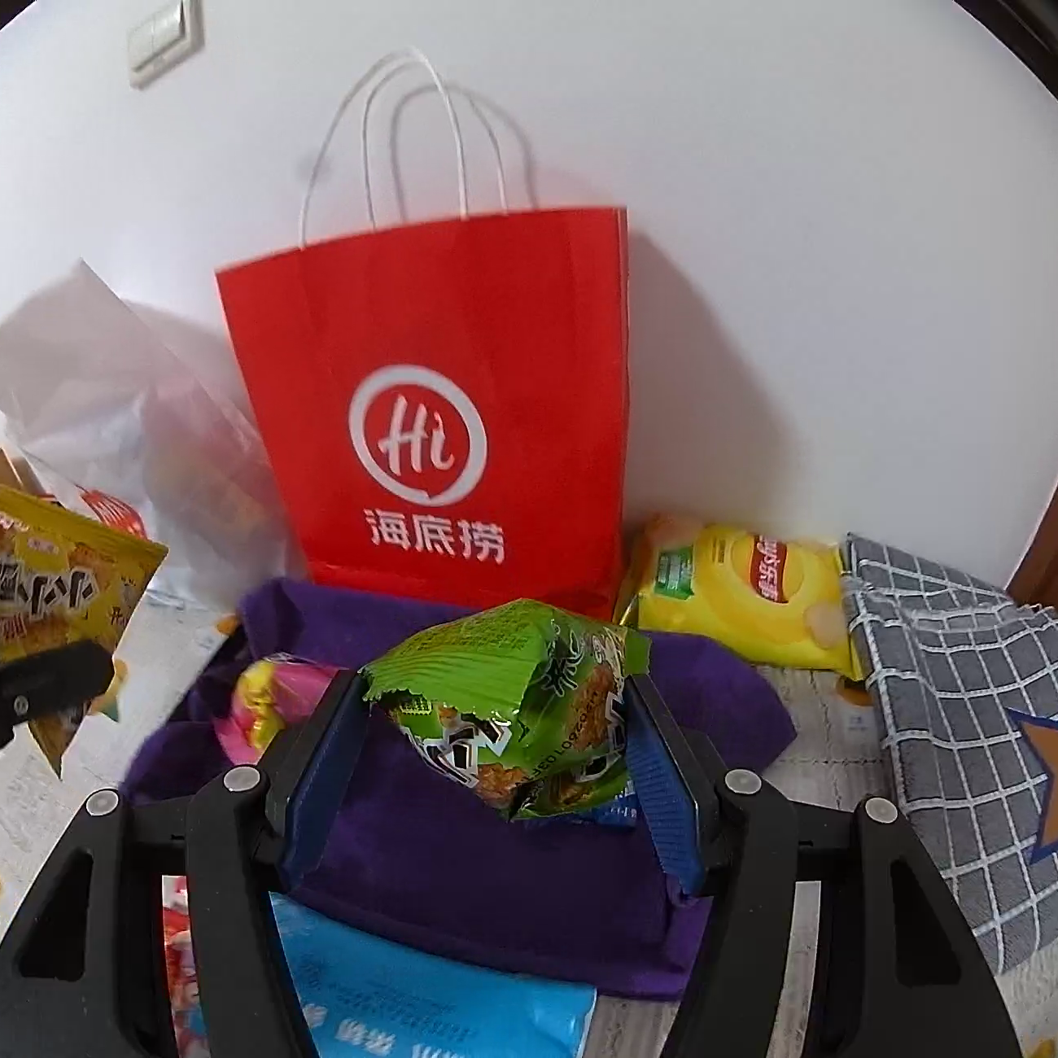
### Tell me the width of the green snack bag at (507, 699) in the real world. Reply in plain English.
To grasp the green snack bag at (507, 699), the gripper must open about 5.8 cm.

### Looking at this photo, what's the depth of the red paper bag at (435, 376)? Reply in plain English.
The z-distance from the camera to the red paper bag at (435, 376) is 24.3 cm.

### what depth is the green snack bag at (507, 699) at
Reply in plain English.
Seen from the camera, the green snack bag at (507, 699) lies at a depth of 9.0 cm.

